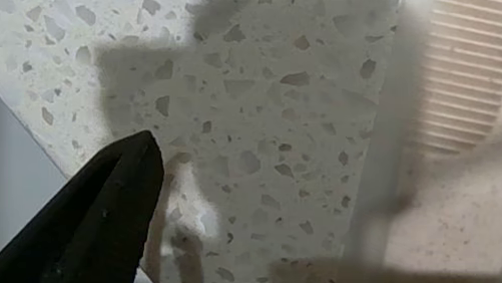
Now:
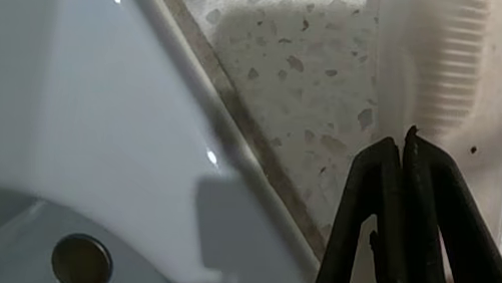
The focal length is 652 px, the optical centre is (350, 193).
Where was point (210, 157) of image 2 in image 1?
hidden
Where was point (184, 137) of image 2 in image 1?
hidden
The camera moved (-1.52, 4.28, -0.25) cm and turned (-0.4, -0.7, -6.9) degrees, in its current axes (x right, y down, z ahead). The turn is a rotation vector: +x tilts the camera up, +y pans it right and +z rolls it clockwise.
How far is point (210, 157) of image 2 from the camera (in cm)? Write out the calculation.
In image 1: hidden, so can't triangulate
Estimated depth ≈ 39.5 cm
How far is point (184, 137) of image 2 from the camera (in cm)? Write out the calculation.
In image 1: hidden, so can't triangulate
Estimated depth ≈ 39.2 cm
